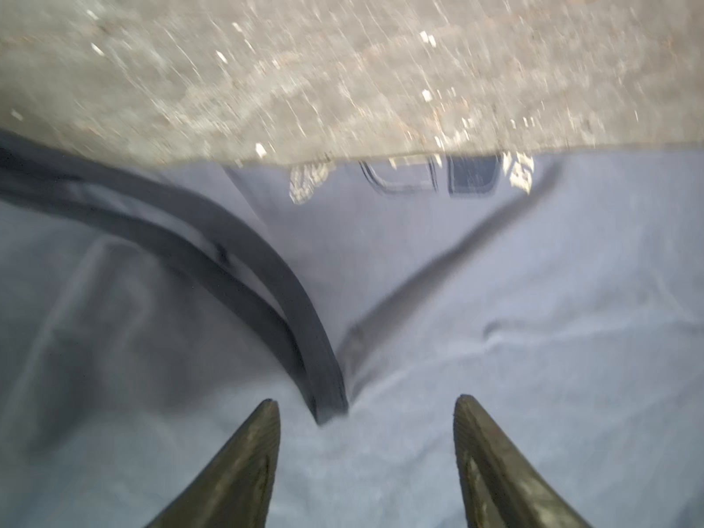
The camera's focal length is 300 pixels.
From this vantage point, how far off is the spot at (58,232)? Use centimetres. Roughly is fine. 17
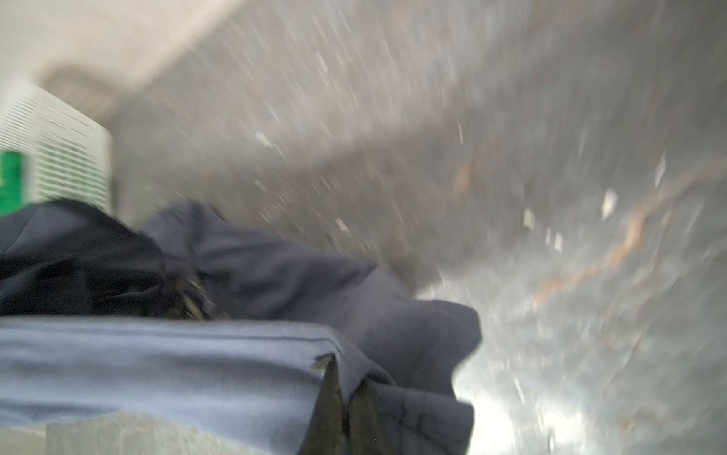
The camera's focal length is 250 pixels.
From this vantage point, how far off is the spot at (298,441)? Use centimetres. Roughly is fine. 13
